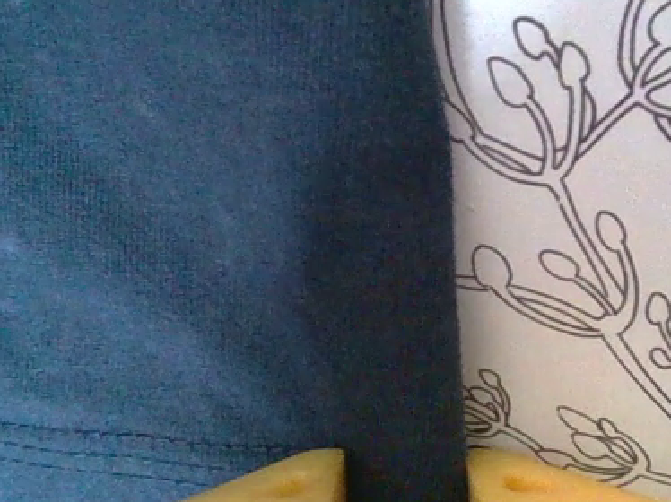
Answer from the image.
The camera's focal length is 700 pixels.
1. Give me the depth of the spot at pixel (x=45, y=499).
~11.7 cm
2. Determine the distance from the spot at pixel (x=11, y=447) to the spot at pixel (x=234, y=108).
~7.1 cm
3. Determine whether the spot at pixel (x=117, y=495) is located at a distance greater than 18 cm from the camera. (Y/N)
N
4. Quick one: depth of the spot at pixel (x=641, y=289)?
~7.2 cm
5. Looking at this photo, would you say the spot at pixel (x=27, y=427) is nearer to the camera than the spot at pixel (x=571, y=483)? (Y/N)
N
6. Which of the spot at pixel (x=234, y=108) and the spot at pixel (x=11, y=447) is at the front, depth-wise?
the spot at pixel (x=234, y=108)
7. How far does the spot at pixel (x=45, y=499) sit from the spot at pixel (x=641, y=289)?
~9.7 cm
